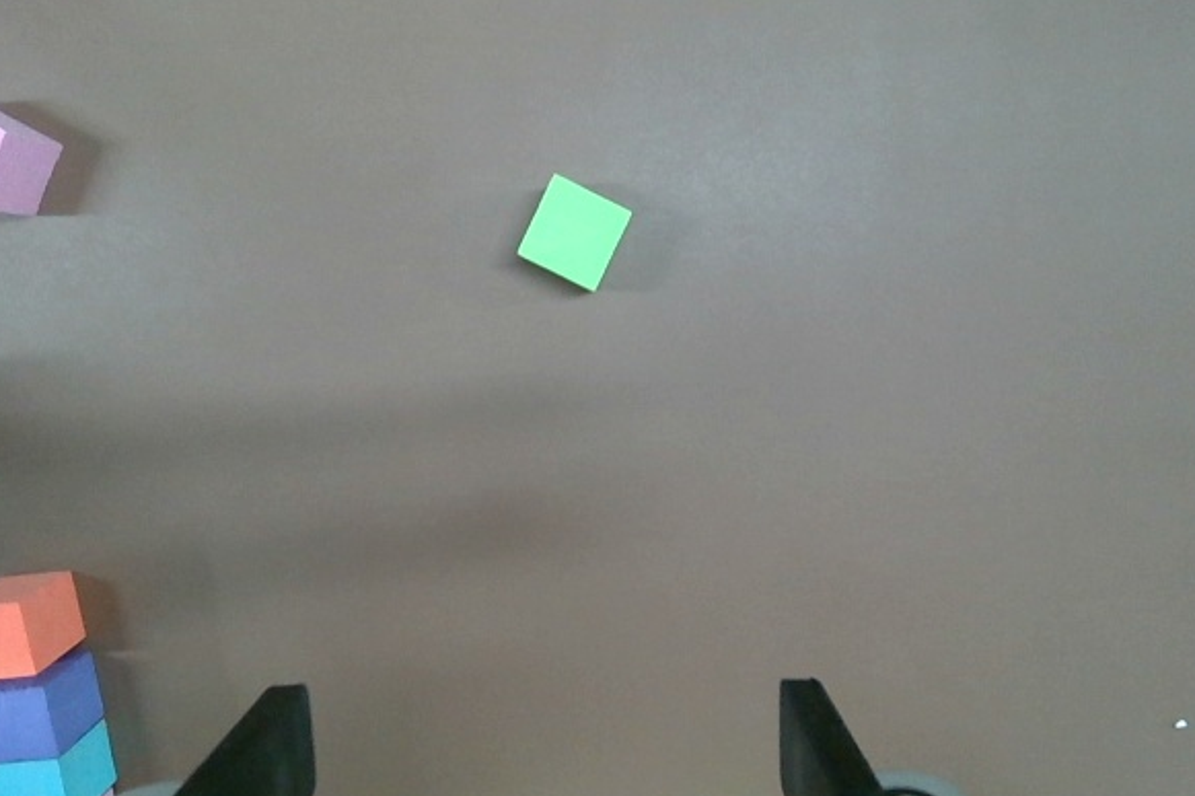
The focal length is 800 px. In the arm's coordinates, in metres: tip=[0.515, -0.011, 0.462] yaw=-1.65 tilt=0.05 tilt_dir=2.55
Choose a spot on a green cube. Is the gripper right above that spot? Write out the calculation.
Green cube: pixel (570, 239)
Where the gripper would land: (595, 384)
Offset right in the picture ~ -0.014 m
Offset up in the picture ~ 0.109 m
Picture right, in the arm's axes = (cos(yaw), sin(yaw)) = (cos(-1.65), sin(-1.65)) = (-0.079, -0.997)
Picture up, in the arm's axes = (-sin(yaw), cos(yaw)) = (0.997, -0.079)
Move = offset right * picture right + offset up * picture up = -0.014 * (-0.079, -0.997) + 0.109 * (0.997, -0.079) = (0.110, 0.005) m
Target = tip + move = (0.515, -0.011) + (0.110, 0.005) = (0.625, -0.006) m
Length of the move = sqrt(0.110**2 + 0.005**2) = 0.110 m
Lined up (within 0.02 m)? 0.110 >= 0.02, so no
